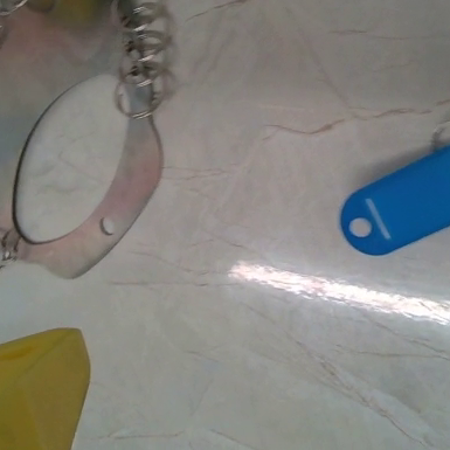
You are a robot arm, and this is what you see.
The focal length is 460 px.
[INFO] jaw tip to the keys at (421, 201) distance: 6.9 cm.
